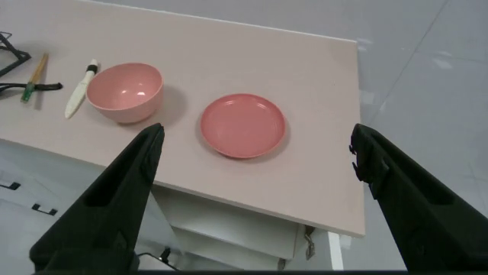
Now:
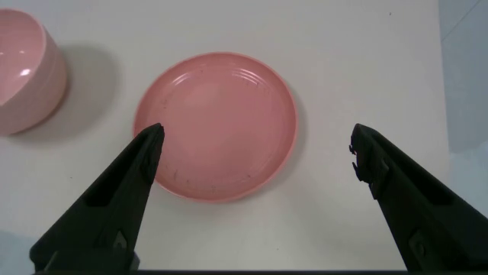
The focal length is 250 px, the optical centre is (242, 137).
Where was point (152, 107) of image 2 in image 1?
[210, 117]
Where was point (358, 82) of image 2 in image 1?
[319, 114]
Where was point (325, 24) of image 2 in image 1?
[303, 87]
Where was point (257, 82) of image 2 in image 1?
[266, 110]
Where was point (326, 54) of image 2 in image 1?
[303, 101]
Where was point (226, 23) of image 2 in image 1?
[249, 82]
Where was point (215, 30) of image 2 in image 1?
[243, 85]
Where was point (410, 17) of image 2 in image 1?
[347, 88]
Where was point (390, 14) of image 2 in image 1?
[337, 85]
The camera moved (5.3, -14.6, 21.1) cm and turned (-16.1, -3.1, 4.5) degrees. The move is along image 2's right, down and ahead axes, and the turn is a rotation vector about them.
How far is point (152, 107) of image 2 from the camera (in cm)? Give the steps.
Same point in image 1: (210, 117)
Lens distortion: small
Without the rotation = (210, 117) rotated by (16.1, 3.1, -4.5) degrees = (218, 45)
Parallax in x = 218 - 152 = 66 px
Pixels from centre = 218 - 242 = -24 px
Depth = (focal length * move right - pixels from centre * move ahead) / parallax = (250 * 5.3 - (-24) * 21.1) / 66 = (1325 - (-506.4)) / 66 = 1831.4 / 66 = 27.7 cm
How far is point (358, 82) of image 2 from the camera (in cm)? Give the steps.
Same point in image 1: (319, 114)
Lens distortion: small
Without the rotation = (319, 114) rotated by (16.1, 3.1, -4.5) degrees = (335, 31)
Parallax in y = 31 - 82 = -51 px
Pixels from centre = 31 - 137 = -106 px
Depth = (focal length * move down - pixels from centre * move ahead) / parallax = (250 * (-14.6) - (-106) * 21.1) / (-51) = (-3650 - (-2236.6)) / (-51) = -1413.4 / (-51) = 27.7 cm
